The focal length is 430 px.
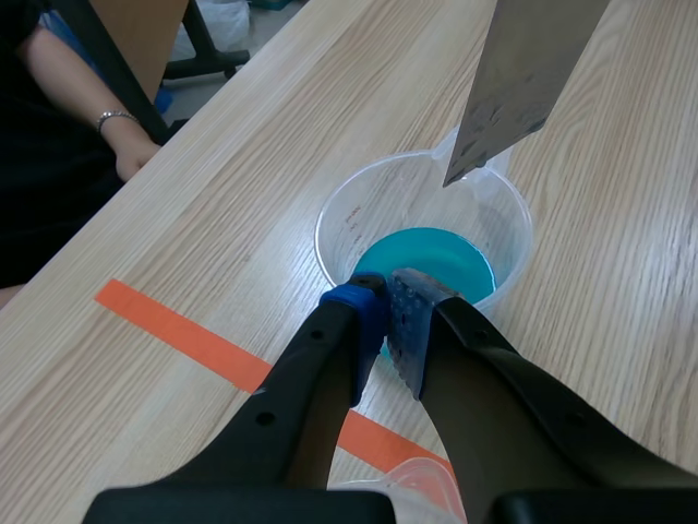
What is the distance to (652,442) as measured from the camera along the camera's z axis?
0.687 feet

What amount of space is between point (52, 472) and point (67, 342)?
86mm

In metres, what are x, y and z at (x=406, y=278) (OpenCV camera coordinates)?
(0.014, 0.002, 0.114)

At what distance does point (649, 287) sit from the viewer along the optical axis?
25.2 cm

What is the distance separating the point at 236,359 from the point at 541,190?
23.7 cm

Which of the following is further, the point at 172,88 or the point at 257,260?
the point at 172,88

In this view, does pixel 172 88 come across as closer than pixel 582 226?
No

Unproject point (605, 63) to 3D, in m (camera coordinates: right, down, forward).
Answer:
(0.217, -0.177, 0.362)

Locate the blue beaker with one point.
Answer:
(436,218)

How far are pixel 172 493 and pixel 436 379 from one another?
0.222ft

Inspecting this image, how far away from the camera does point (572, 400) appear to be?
70 mm

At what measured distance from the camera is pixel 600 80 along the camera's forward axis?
1.156ft

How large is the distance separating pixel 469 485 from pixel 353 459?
15.0cm

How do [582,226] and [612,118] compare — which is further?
[612,118]

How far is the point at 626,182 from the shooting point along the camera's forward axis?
0.294 meters

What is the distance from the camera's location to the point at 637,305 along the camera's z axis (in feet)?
0.810

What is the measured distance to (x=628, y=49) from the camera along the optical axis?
368 millimetres

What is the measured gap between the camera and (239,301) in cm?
29.0
